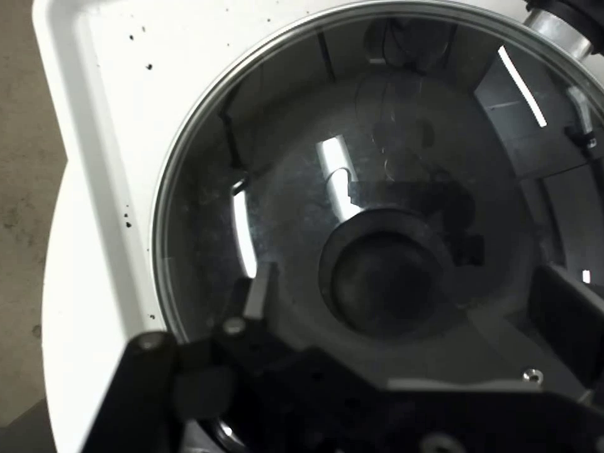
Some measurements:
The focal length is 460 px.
- depth of the point at (95, 335): 15.8in.
- lens-to-point at (199, 81) distance: 14.0in.
- Euclidean distance the point at (92, 371) to the point at (47, 36): 10.7in.
- the point at (92, 371) depth from viewpoint: 16.1in.
- the point at (83, 66) or the point at (551, 399) nearer camera: The point at (551, 399).
- the point at (47, 36) depth from viewpoint: 13.4in.
- estimated depth of the point at (68, 44): 13.9in.
- Distance (the point at (199, 81), the point at (551, 399)): 12.8in.
